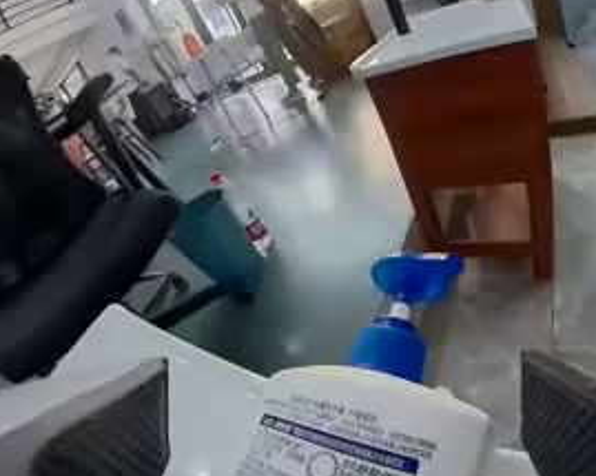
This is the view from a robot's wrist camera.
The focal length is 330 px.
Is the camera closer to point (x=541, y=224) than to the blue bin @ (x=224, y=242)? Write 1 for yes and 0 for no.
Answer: 1
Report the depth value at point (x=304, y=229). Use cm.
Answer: 129.5 centimetres
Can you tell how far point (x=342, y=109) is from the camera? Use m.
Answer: 2.248 metres
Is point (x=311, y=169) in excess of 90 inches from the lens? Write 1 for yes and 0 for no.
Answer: 0
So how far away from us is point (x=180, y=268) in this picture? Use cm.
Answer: 149.4 centimetres
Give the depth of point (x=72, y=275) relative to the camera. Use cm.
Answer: 65.9 centimetres
